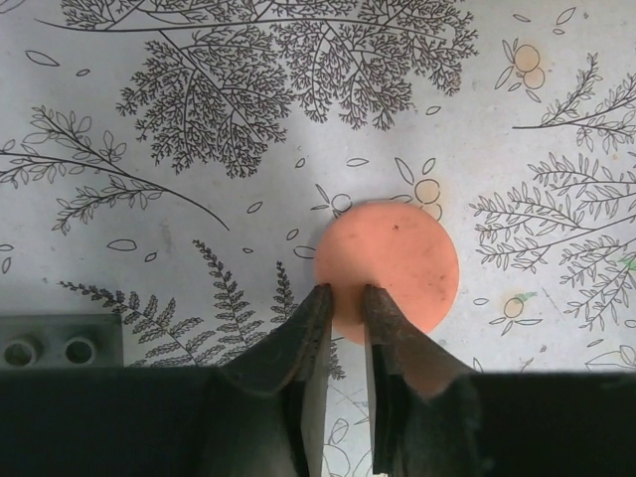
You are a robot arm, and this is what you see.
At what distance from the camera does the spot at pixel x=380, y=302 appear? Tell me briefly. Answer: 4.8 inches or so.
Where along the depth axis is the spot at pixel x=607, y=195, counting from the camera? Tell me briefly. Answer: Roughly 6.3 inches.
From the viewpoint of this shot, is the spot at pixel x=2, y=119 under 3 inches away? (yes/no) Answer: no
